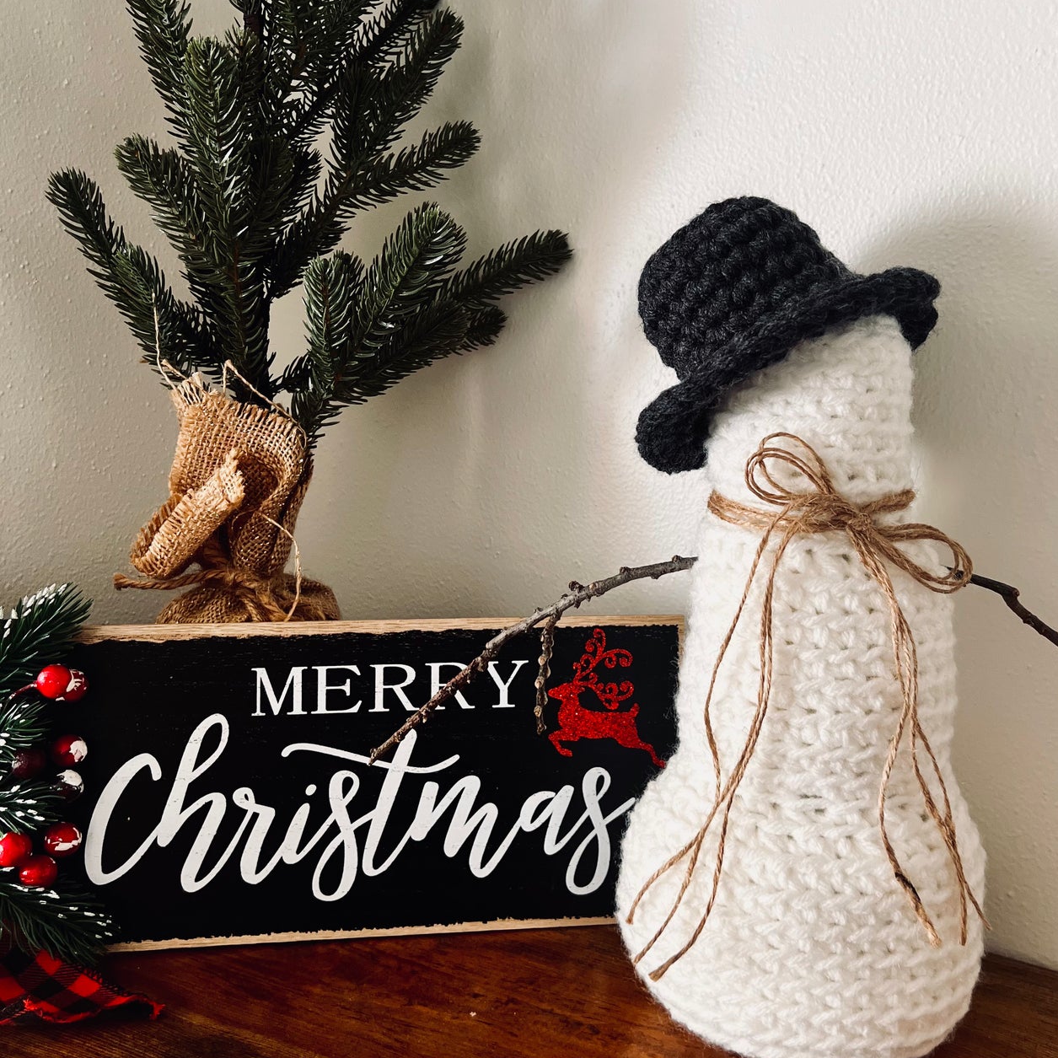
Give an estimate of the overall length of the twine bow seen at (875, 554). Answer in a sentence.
The length of the twine bow seen at (875, 554) is about 17 cm.
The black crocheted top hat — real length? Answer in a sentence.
Measured along its longest side, the black crocheted top hat is about 10 cm.
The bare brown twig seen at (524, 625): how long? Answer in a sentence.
The estimate for the length of the bare brown twig seen at (524, 625) is 13 cm.
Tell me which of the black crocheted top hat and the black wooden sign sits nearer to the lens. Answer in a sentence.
Of the black crocheted top hat and the black wooden sign, the lower depth value goes to the black crocheted top hat.
